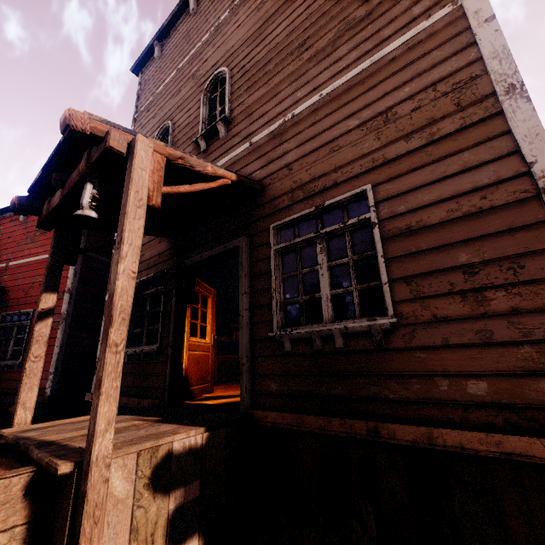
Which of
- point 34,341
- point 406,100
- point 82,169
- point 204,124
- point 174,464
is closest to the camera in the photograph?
point 174,464

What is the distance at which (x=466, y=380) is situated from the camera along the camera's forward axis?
2.12 m

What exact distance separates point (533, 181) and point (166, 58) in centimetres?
953

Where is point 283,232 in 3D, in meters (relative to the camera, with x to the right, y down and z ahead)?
(0.16, -0.57, 3.87)

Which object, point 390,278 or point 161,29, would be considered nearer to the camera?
point 390,278

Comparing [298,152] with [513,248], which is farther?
[298,152]

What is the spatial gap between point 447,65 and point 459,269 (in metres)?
2.12

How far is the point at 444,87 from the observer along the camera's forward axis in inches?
107

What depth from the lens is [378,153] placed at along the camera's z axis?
9.91ft

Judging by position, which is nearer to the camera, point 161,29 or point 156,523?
point 156,523

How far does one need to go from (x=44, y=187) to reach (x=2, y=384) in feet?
24.6

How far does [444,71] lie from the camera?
2.75m

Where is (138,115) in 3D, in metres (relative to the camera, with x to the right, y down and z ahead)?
(-4.15, -4.86, 8.44)

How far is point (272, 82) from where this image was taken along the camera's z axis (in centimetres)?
452

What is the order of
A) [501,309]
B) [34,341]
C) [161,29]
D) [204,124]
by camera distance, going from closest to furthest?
[501,309]
[34,341]
[204,124]
[161,29]

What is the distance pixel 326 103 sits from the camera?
3668mm

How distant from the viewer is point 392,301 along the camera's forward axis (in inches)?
102

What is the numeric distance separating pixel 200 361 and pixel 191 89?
618 centimetres

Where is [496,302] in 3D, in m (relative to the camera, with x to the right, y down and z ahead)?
(1.73, 0.23, 2.11)

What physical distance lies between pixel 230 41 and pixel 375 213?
548cm

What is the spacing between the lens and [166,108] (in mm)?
7109

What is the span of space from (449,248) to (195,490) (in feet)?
10.1

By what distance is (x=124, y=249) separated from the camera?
222 cm
